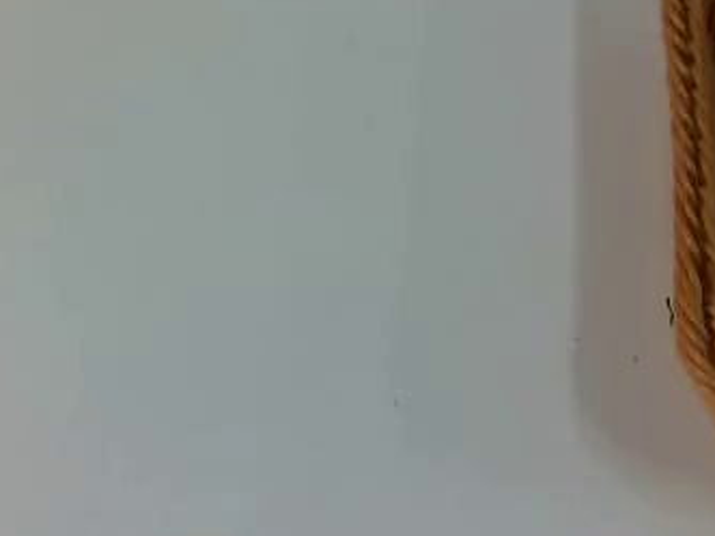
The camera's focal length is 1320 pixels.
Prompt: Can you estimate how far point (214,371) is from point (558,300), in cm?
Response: 13.0 cm

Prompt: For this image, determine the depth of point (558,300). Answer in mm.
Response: 496 mm

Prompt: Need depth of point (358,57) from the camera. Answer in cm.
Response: 58.0 cm

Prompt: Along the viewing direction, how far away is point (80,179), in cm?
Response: 53.2 cm

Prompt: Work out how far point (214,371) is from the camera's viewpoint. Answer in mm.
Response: 472 mm

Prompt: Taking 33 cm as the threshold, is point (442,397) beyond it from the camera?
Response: Yes

